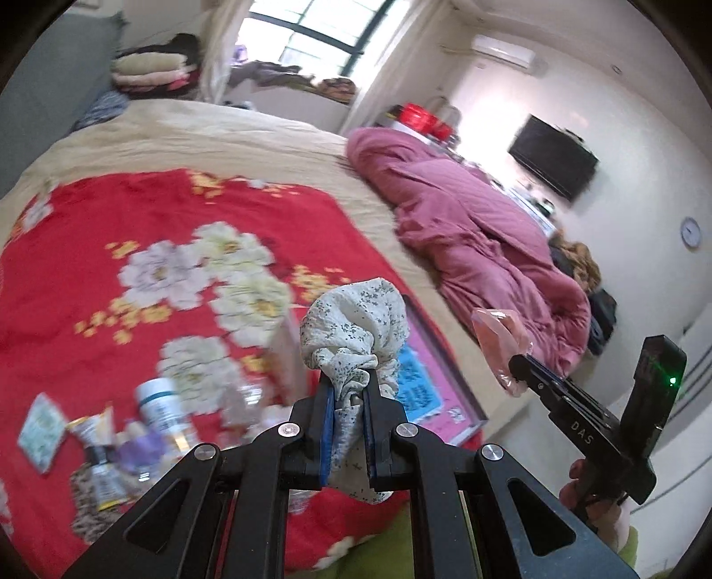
From where this photo was taken, how far away is the spot at column 375, row 135? I'd estimate 991mm.
distance camera the spot at column 543, row 177 Roughly 1724mm from the viewpoint.
Between the spot at column 543, row 177 and the spot at column 159, row 121, what's the distance? Roughly 2648mm.
